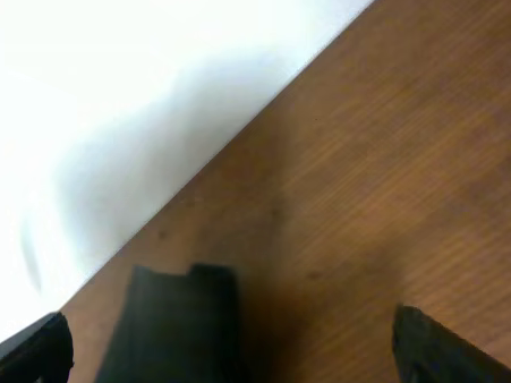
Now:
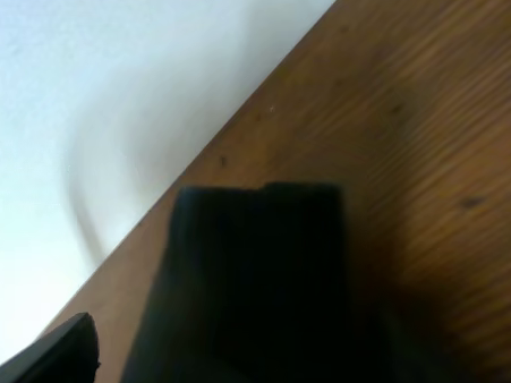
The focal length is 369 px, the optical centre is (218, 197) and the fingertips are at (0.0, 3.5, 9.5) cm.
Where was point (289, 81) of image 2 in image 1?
[210, 181]
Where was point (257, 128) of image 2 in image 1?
[188, 212]
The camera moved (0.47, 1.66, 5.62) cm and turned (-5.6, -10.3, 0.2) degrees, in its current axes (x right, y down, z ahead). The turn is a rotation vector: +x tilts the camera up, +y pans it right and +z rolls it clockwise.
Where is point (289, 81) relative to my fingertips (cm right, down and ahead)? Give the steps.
Match in image 1: (210, 181)
Lens distortion: small
With the camera's turn undone = (210, 181) rotated by (5.6, 10.3, -0.2) degrees = (277, 144)
Disparity in y = 144 - 81 = 63 px
Pixels from centre = 144 - 197 = -53 px
Depth = (focal length · move down - pixels from centre · move ahead) / disparity = (369 · 1.66 - (-53) · 5.62) / 63 = (612.54 - (-297.86)) / 63 = 910.4 / 63 = 14.5 cm
Right of the camera = (x - centre x) · depth / focal length = (289 - 218) · 14.5 / 369 = 2.8 cm
Down from the camera = (y - centre y) · depth / focal length = (81 - 197) · 14.5 / 369 = -4.6 cm
From the fingertips = (right, down, depth) - fingertips = (2.8, -4.6, 14.5) - (0.0, 3.5, 9.5) = (2.8, -8.1, 5.0) cm
Would closing now pinch that exact spot? no
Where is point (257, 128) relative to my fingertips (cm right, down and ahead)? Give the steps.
Match in image 1: (188, 212)
Lens distortion: small
With the camera's turn undone = (188, 212) rotated by (5.6, 10.3, -0.2) degrees = (255, 176)
Disparity in y = 176 - 128 = 48 px
Pixels from centre = 176 - 197 = -21 px
Depth = (focal length · move down - pixels from centre · move ahead) / disparity = (369 · 1.66 - (-21) · 5.62) / 48 = (612.54 - (-118.02)) / 48 = 730.56 / 48 = 15.2 cm
Right of the camera = (x - centre x) · depth / focal length = (257 - 218) · 15.2 / 369 = 1.6 cm
Down from the camera = (y - centre y) · depth / focal length = (128 - 197) · 15.2 / 369 = -2.8 cm
From the fingertips = (right, down, depth) - fingertips = (1.6, -2.8, 15.2) - (0.0, 3.5, 9.5) = (1.6, -6.3, 5.7) cm
Would closing now pinch that exact spot? no
